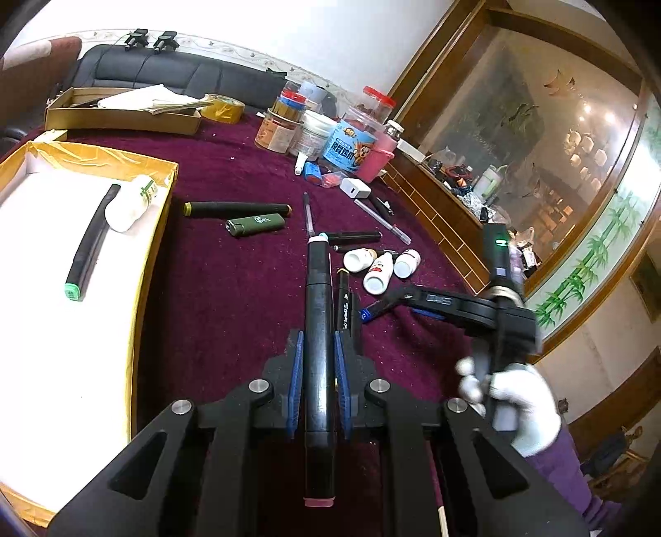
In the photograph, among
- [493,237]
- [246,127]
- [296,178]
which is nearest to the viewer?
[493,237]

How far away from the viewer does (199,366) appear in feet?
0.49

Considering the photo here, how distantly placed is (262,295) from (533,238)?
1.24 meters

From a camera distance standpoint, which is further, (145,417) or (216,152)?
(216,152)

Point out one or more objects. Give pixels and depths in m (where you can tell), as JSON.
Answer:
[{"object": "white bottle", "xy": [130, 203], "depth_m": 0.167}, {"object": "yellow-rimmed box", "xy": [158, 229], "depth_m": 0.170}, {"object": "green-capped black marker", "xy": [89, 244]}]

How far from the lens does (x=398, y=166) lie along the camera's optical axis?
52.08 inches

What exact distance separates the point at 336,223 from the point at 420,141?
1.51m

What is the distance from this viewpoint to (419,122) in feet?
4.50

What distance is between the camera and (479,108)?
1.08m

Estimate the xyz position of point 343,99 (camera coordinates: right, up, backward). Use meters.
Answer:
(0.190, 1.282, -1.580)

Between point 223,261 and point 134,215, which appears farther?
point 223,261

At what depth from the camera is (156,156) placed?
28.3cm

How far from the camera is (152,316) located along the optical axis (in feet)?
0.50

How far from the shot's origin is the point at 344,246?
353 millimetres

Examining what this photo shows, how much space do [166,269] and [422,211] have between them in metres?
1.19

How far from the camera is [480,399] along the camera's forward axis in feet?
0.55

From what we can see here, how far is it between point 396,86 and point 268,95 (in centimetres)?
88.4

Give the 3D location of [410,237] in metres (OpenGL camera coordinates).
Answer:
(0.198, 0.074, -0.521)
